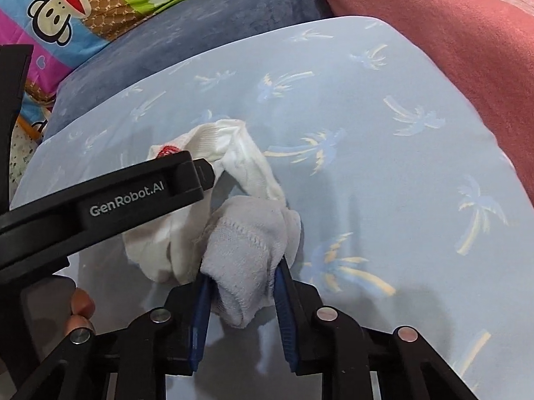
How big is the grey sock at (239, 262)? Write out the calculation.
Physical size ~ 5.6 cm
Endpoints: (215, 312), (272, 200)
Size in pixels = sqrt((272 - 215)**2 + (312 - 200)**2) = 126 px
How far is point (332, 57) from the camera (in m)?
0.224
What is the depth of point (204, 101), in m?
0.251
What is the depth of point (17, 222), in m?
0.061
